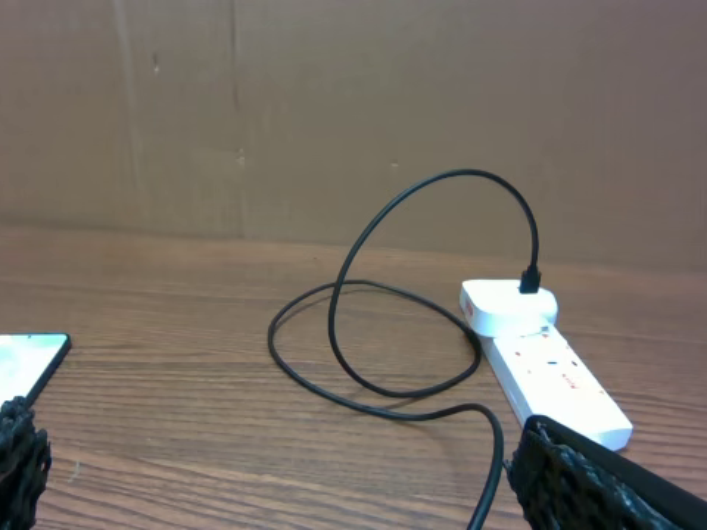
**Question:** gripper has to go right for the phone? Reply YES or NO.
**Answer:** NO

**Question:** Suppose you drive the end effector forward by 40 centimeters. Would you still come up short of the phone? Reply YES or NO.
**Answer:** NO

